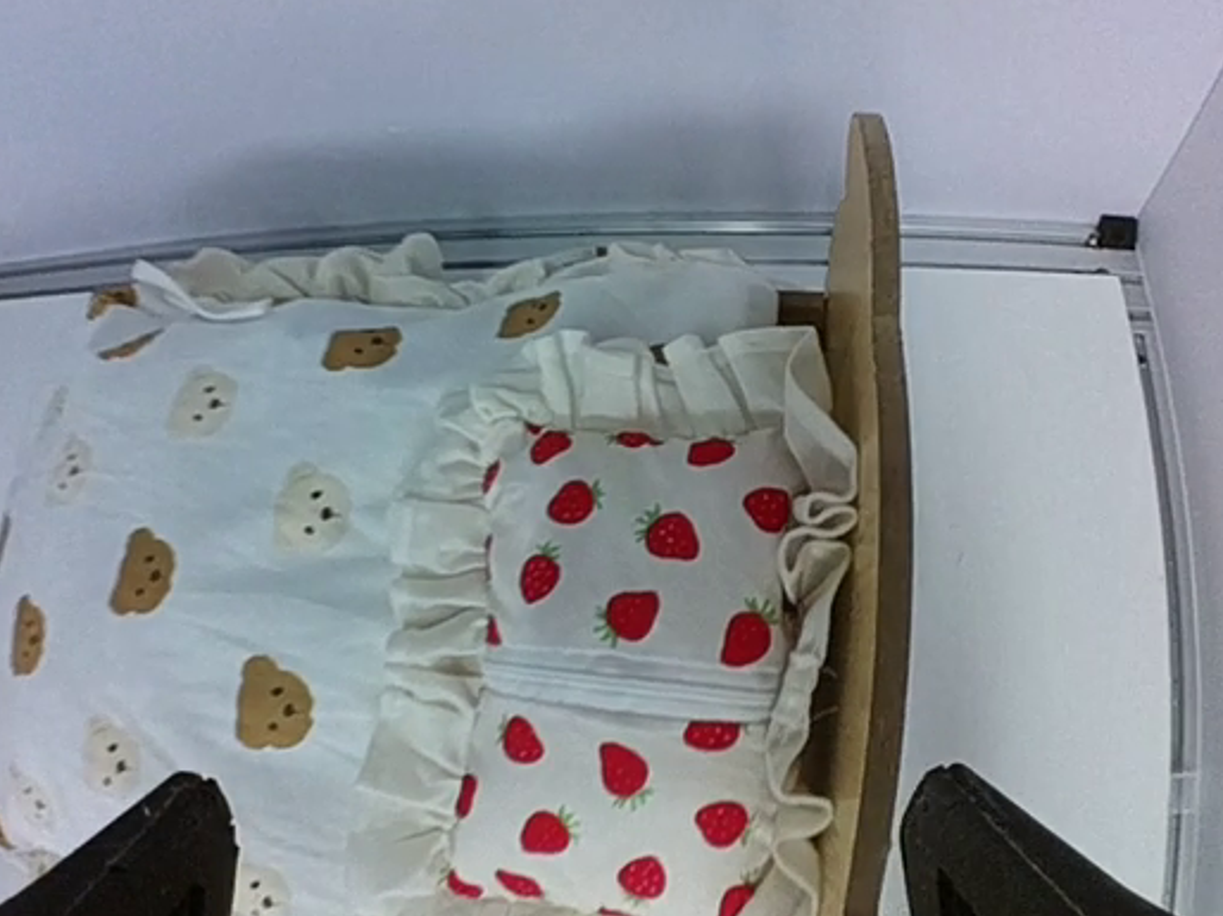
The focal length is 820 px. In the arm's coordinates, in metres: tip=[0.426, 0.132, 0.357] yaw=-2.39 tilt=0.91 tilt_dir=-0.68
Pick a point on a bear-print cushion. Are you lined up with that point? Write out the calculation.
Bear-print cushion: pixel (189, 617)
Spot straight below the gripper: (664, 791)
Offset right in the image: about -0.192 m
Offset up in the image: about 0.063 m
Image right, in the arm's axes = (cos(yaw), sin(yaw)) = (cos(-2.39), sin(-2.39)) = (-0.731, -0.683)
Image up, in the arm's axes = (-sin(yaw), cos(yaw)) = (0.683, -0.731)
Move = offset right * image right + offset up * image up = -0.192 * (-0.731, -0.683) + 0.063 * (0.683, -0.731) = (0.183, 0.085) m
New position = tip + move = (0.426, 0.132) + (0.183, 0.085) = (0.609, 0.217) m
Length of the move = sqrt(0.183^2 + 0.085^2) = 0.202 m
Lined up (within 0.02 m)? 0.202 >= 0.02, so no
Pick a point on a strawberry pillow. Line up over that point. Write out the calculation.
Strawberry pillow: pixel (622, 526)
Spot straight below the gripper: (664, 791)
Offset right in the image: about -0.011 m
Offset up in the image: about 0.087 m
Image right, in the arm's axes = (cos(yaw), sin(yaw)) = (cos(-2.39), sin(-2.39)) = (-0.731, -0.683)
Image up, in the arm's axes = (-sin(yaw), cos(yaw)) = (0.683, -0.731)
Move = offset right * image right + offset up * image up = -0.011 * (-0.731, -0.683) + 0.087 * (0.683, -0.731) = (0.067, -0.056) m
New position = tip + move = (0.426, 0.132) + (0.067, -0.056) = (0.493, 0.076) m
Length of the move = sqrt(0.067^2 + (-0.056)^2) = 0.087 m
Lined up to begin with (within 0.02 m)? 0.087 >= 0.02, so no
